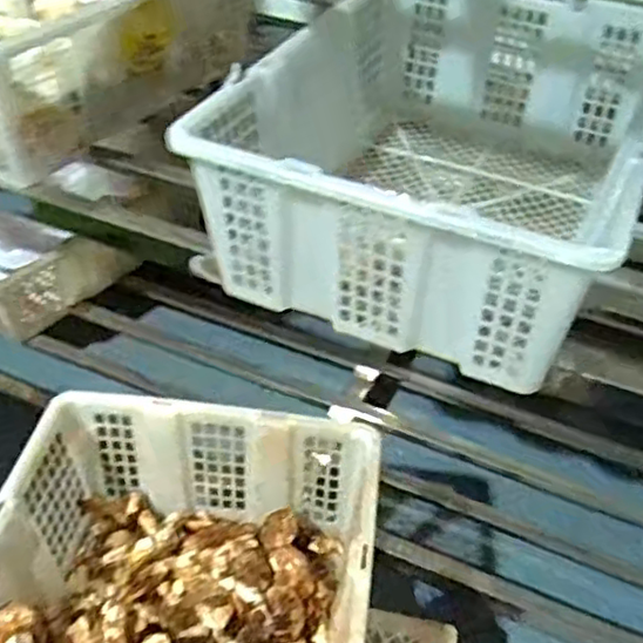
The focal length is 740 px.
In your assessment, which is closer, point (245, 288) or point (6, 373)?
point (245, 288)

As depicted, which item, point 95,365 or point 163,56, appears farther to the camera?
point 95,365

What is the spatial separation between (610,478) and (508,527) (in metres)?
0.205

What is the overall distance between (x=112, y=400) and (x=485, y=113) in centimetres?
57.1

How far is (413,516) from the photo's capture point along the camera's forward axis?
1.072 meters

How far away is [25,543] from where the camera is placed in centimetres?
71.4

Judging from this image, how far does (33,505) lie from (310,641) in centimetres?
30.6

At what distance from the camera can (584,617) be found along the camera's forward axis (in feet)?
3.113

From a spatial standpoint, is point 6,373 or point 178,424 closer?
point 178,424

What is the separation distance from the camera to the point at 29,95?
767mm

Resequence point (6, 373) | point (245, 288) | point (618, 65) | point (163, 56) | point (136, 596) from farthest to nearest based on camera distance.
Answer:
point (6, 373) → point (163, 56) → point (618, 65) → point (136, 596) → point (245, 288)

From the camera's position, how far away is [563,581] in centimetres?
98.7

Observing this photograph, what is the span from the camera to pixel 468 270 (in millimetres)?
534

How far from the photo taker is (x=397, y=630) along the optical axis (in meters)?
0.777

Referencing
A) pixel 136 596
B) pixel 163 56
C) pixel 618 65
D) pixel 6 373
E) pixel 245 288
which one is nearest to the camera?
pixel 245 288

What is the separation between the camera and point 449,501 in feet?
3.469

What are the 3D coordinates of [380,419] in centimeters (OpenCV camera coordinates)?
(9.5, 15.6, 116.5)

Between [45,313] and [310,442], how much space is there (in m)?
0.640

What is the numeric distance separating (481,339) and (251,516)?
1.325ft

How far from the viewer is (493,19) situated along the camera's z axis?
2.848ft

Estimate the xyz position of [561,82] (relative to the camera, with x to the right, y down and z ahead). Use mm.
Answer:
(289, -287, 874)

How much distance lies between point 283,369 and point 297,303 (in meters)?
0.618

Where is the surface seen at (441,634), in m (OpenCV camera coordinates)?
(0.128, 0.332, 0.776)
